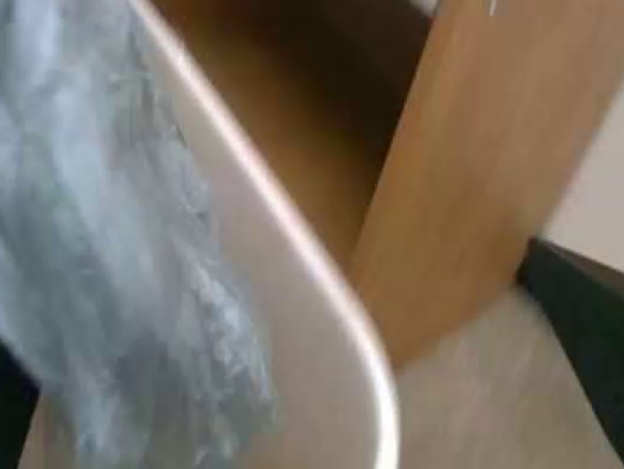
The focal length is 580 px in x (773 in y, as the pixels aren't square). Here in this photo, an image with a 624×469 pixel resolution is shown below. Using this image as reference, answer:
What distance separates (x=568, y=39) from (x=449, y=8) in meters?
0.161

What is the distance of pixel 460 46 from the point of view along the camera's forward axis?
13.47 inches

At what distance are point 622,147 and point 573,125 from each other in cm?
7.1

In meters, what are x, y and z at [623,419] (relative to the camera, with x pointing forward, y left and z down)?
(0.101, -0.051, 0.023)

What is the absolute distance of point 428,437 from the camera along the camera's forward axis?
0.519 meters

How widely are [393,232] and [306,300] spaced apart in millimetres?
230

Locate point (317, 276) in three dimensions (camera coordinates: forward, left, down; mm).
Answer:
(187, -1, 10)

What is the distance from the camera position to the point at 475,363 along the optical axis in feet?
1.905

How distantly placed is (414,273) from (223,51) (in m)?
0.302

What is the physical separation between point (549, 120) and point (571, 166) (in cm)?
12.2

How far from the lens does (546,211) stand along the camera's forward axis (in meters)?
0.630

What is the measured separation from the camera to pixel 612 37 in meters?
0.494

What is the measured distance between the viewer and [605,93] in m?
0.555

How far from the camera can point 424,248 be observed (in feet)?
1.511

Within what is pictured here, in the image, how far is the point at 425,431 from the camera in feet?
1.709

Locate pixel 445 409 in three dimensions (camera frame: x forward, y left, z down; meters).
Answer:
(0.540, -0.119, 0.118)

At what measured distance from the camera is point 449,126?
0.386 meters
